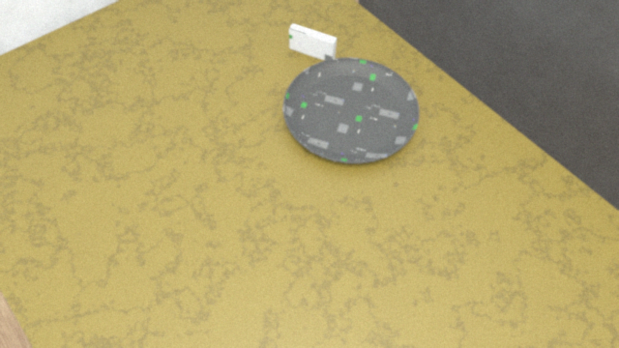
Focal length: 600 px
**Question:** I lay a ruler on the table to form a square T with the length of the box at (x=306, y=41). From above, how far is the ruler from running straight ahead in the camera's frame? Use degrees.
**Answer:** 24

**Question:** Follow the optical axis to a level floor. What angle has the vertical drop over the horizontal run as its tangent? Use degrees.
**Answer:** 56

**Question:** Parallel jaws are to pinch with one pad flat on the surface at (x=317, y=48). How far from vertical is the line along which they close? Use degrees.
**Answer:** 90

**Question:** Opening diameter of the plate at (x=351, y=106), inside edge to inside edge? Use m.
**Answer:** 0.22

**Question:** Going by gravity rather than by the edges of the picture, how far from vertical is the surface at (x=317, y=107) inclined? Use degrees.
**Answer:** 90

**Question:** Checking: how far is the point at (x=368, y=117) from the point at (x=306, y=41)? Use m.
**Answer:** 0.18

